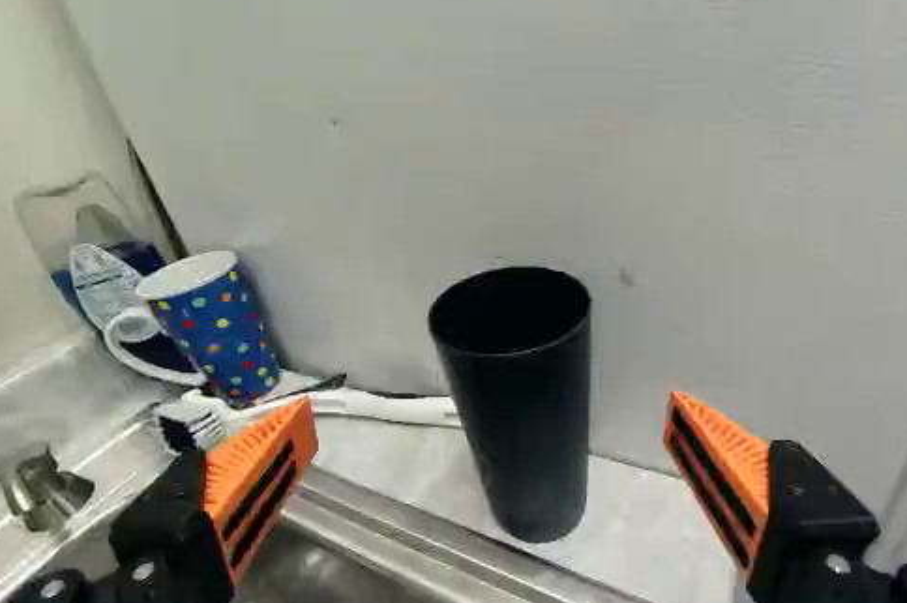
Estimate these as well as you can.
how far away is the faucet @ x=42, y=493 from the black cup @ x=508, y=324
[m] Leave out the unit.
0.415
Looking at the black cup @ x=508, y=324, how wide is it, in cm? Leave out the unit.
7.3
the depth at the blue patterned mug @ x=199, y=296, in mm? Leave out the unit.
398
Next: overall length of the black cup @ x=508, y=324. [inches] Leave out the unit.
6.9
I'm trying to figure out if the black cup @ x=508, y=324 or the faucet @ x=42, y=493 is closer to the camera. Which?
black cup
